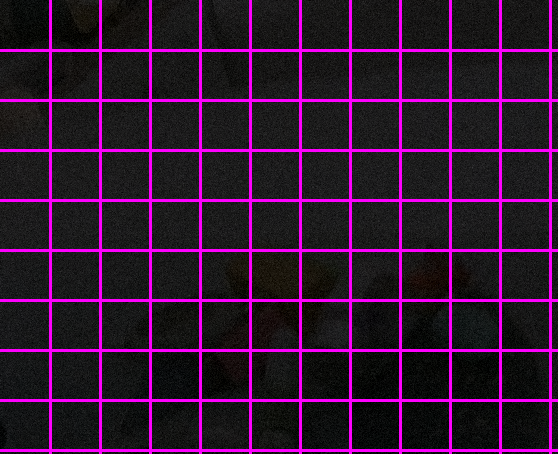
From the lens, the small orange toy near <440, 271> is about 35 cm away.
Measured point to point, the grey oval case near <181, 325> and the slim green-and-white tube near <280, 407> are 10 cm apart.
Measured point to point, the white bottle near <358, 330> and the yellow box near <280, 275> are 7 cm apart.
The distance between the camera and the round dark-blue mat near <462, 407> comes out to 30 cm.
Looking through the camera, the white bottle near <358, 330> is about 31 cm away.
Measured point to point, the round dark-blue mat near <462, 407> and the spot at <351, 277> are 10 cm apart.
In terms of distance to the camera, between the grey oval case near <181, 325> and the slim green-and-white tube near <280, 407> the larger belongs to the grey oval case.
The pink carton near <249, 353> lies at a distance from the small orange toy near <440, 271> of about 12 cm.
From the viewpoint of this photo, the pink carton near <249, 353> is 35 cm away.
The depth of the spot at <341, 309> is 32 cm.
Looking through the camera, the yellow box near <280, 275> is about 37 cm away.
